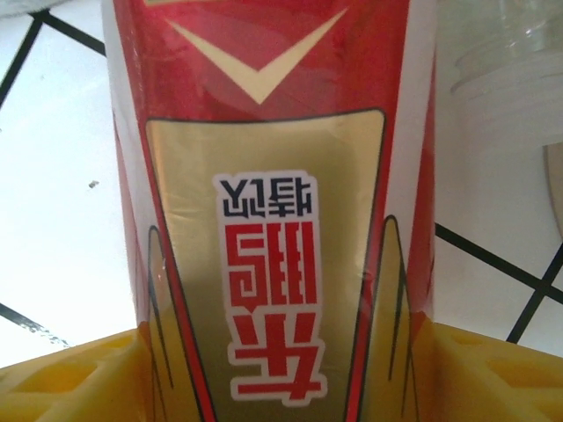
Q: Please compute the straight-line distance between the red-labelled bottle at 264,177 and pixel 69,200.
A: 95 millimeters
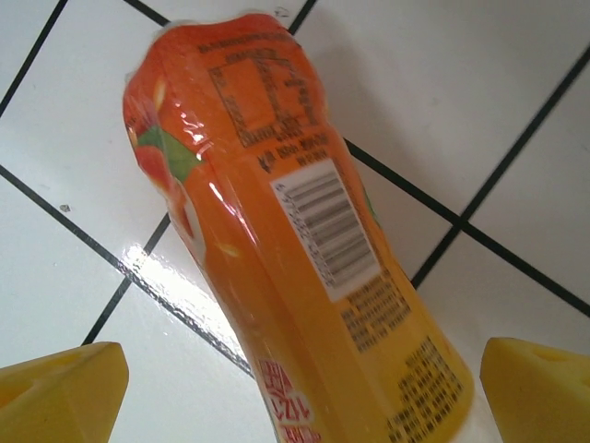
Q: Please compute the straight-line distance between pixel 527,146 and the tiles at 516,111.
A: 14 millimeters
